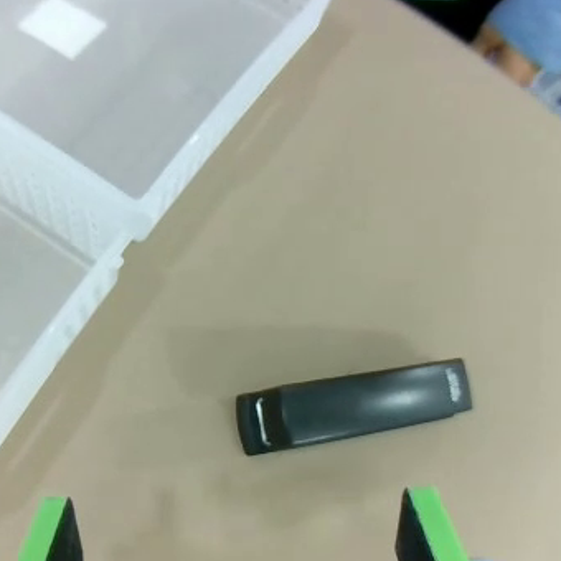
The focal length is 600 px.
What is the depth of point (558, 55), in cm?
41.6
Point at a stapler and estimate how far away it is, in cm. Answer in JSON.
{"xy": [352, 406], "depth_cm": 26.6}
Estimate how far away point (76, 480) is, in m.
0.296
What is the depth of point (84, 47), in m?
0.340
